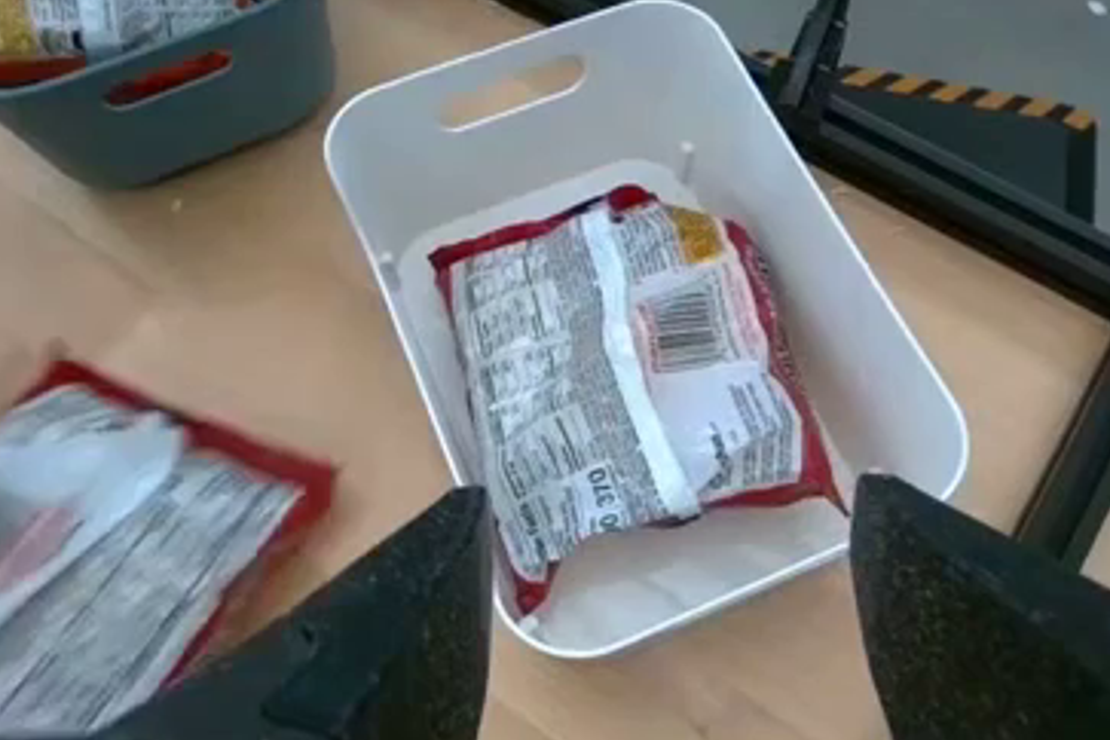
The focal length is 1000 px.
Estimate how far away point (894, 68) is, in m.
1.47
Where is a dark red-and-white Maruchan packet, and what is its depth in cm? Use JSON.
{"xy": [646, 423], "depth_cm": 30.9}
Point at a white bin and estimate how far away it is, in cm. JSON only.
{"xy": [658, 123], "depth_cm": 38.7}
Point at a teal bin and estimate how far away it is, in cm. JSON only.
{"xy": [117, 145], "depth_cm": 37.6}
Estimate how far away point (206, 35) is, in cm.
34.4
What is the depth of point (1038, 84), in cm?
145.6
